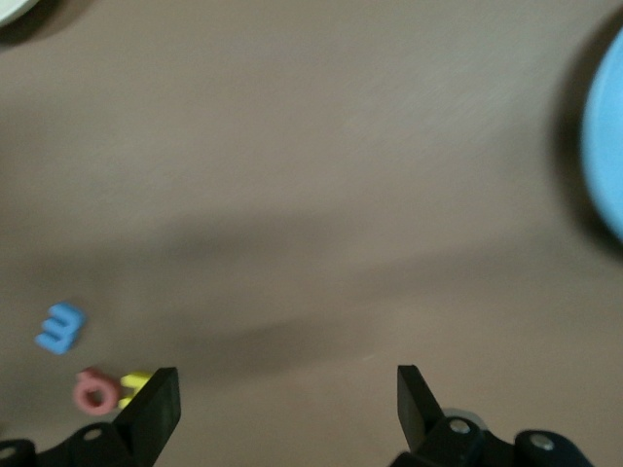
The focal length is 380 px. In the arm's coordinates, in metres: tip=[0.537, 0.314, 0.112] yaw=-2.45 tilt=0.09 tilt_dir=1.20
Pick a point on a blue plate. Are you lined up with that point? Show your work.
Blue plate: pixel (602, 125)
Where the gripper would land: (309, 290)
Offset right in the picture ≈ 0.186 m
Offset up in the picture ≈ 0.113 m
Picture right, in the arm's axes = (cos(yaw), sin(yaw)) = (cos(-2.45), sin(-2.45)) = (-0.770, -0.638)
Picture up, in the arm's axes = (-sin(yaw), cos(yaw)) = (0.638, -0.770)
Move = offset right × picture right + offset up × picture up = 0.186 × (-0.770, -0.638) + 0.113 × (0.638, -0.770) = (-0.071, -0.206) m
Goal = tip + move = (0.537, 0.314) + (-0.071, -0.206) = (0.466, 0.108) m
Length of the move = √((-0.071)² + (-0.206)²) = 0.218 m
Lined up (within 0.02 m)? 0.218 ≥ 0.02, so no
